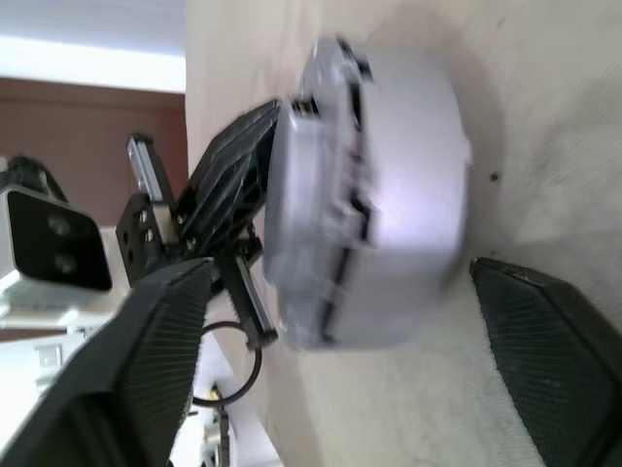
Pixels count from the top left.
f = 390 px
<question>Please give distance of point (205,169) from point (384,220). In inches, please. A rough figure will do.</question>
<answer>roughly 3 inches</answer>
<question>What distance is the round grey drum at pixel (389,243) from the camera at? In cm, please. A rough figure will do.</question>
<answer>roughly 8 centimeters</answer>
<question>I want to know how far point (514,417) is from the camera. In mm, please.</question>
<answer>roughly 89 millimeters</answer>
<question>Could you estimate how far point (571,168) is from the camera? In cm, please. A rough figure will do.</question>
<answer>roughly 8 centimeters</answer>
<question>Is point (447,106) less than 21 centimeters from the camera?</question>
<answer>yes</answer>
